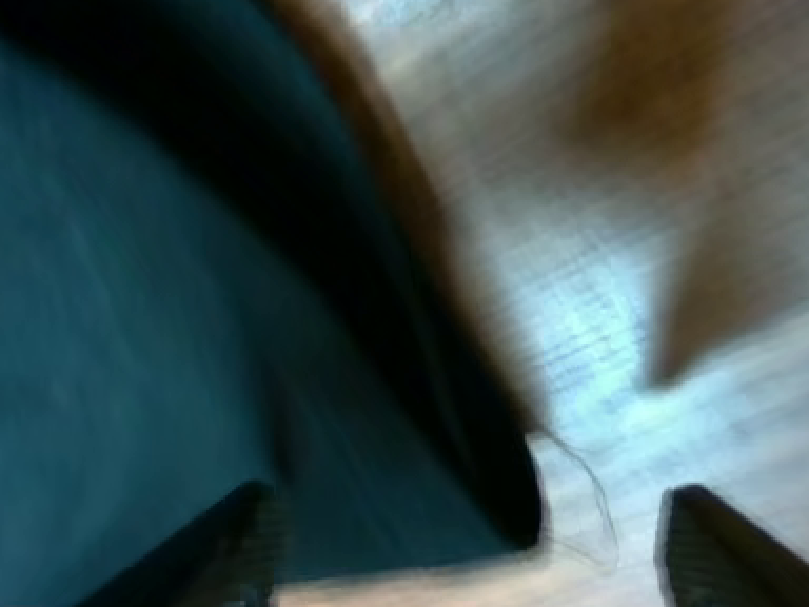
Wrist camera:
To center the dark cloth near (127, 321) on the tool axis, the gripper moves 2.2 in left and 0.7 in up.
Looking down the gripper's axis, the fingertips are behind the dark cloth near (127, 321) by 0.9 in.
